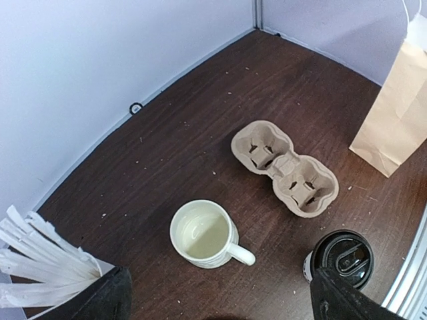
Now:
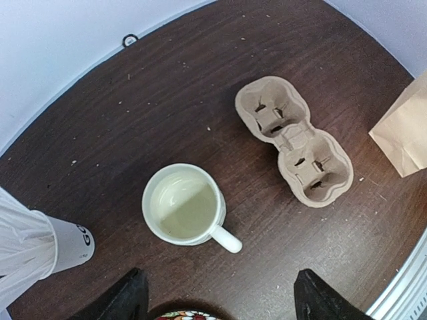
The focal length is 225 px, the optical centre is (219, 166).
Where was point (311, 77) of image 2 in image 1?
[291, 113]
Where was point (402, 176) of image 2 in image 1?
[387, 176]
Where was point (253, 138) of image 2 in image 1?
[250, 173]
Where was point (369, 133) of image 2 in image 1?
[350, 147]
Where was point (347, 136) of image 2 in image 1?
[330, 155]
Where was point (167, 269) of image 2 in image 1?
[196, 291]
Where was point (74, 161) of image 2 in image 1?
[104, 214]
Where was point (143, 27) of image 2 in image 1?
[145, 95]
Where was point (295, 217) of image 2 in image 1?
[297, 230]
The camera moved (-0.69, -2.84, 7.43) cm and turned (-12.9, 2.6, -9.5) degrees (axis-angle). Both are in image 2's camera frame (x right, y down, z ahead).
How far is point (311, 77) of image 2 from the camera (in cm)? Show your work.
In image 1: (291, 113)
Lens distortion: too large to triangulate
Estimated depth: about 38.8 cm
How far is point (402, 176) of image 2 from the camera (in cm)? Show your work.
In image 1: (387, 176)
Lens distortion: too large to triangulate
Estimated depth: about 32.5 cm
